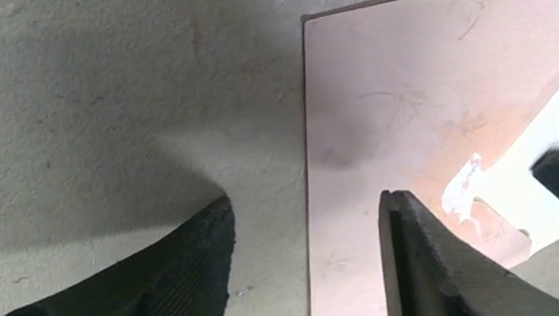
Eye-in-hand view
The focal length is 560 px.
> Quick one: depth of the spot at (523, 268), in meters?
0.271
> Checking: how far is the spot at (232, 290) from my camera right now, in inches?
7.1
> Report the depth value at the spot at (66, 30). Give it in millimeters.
104
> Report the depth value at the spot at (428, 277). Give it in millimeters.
91
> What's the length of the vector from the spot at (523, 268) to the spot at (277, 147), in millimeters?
185
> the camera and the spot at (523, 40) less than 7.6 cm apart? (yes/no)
No.
